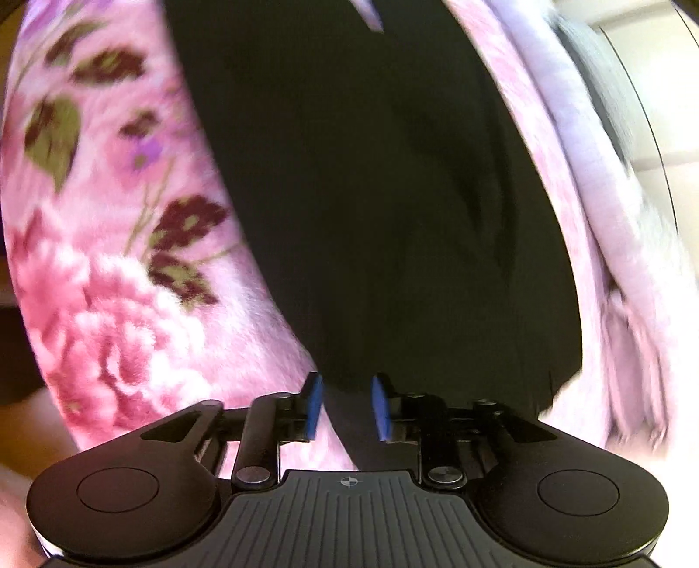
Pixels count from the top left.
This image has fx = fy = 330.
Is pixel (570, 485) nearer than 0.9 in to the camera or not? No.
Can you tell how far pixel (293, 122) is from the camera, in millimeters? 201
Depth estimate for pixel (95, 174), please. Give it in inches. 5.2
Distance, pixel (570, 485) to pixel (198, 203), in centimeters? 20.9
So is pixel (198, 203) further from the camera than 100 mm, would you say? Yes.
